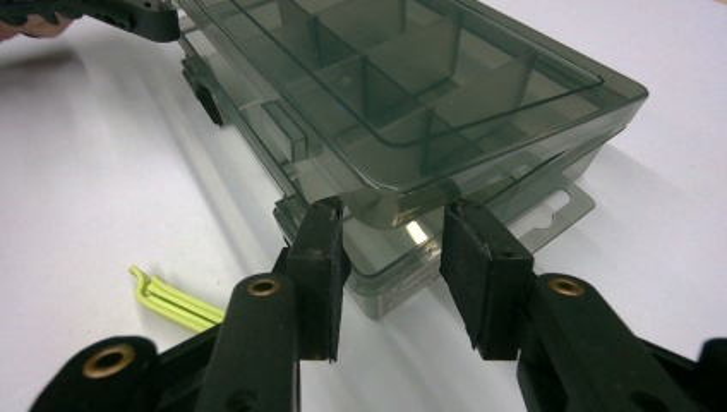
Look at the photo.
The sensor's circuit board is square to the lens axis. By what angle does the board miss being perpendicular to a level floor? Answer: about 54 deg
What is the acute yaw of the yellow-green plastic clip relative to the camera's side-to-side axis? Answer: about 26 deg
